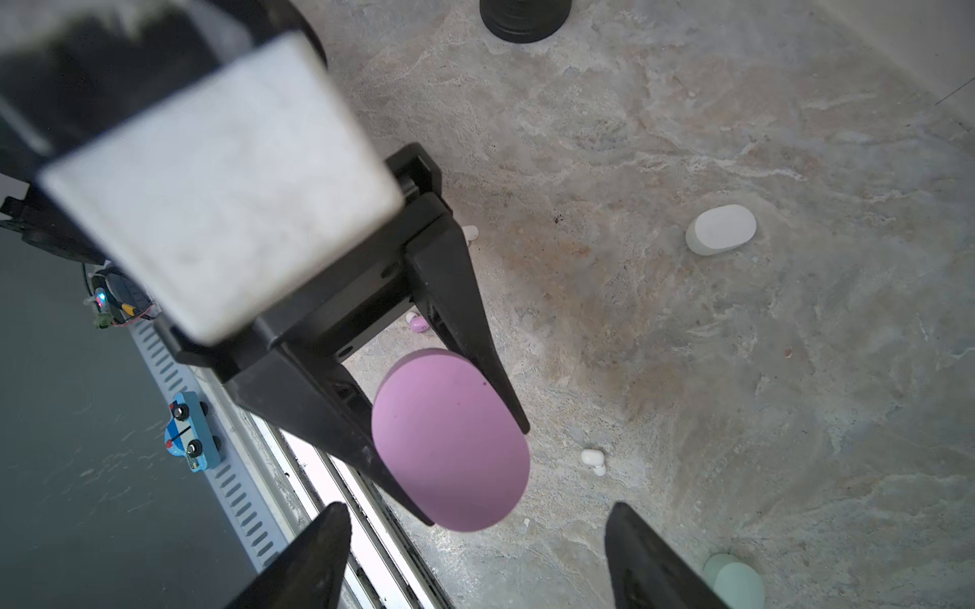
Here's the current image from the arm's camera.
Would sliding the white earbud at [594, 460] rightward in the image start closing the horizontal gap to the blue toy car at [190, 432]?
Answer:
No
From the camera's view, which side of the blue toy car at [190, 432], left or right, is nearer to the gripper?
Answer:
Right
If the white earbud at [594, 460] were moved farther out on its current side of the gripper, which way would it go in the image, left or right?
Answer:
Right
